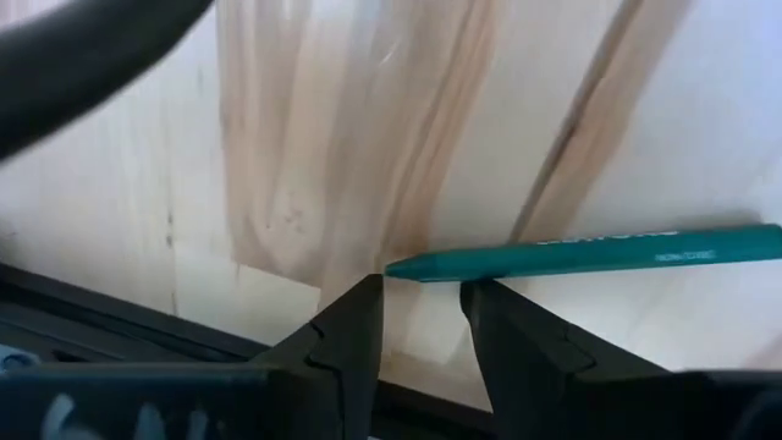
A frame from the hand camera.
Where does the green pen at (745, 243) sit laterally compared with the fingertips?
right 0.062 meters
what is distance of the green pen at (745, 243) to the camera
0.080 meters
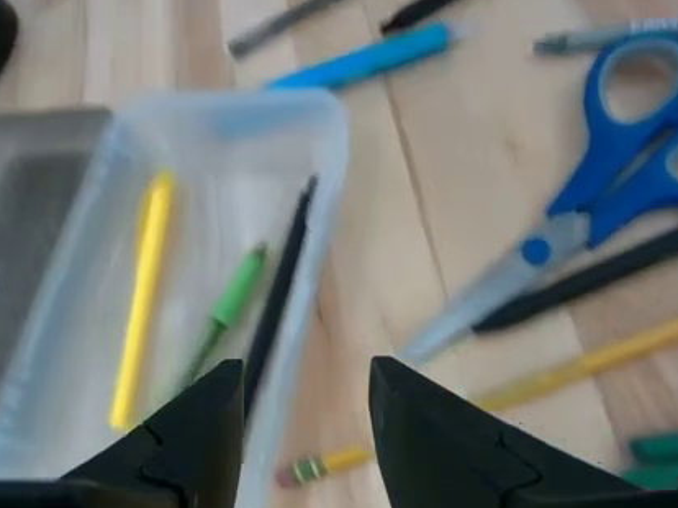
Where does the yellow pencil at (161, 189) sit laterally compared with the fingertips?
left 0.065 meters
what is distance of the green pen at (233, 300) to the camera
0.249 meters
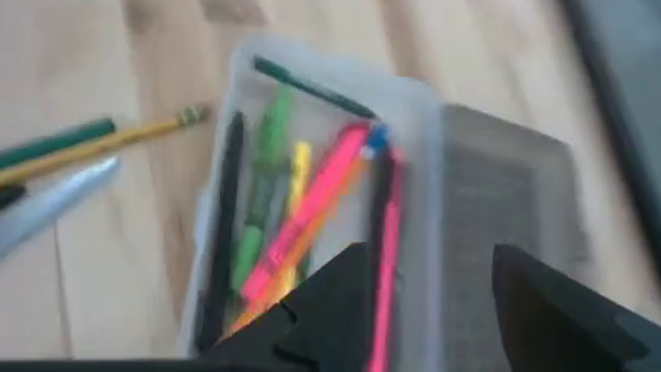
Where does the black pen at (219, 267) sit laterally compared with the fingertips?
left 0.097 meters
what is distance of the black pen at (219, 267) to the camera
0.246 meters
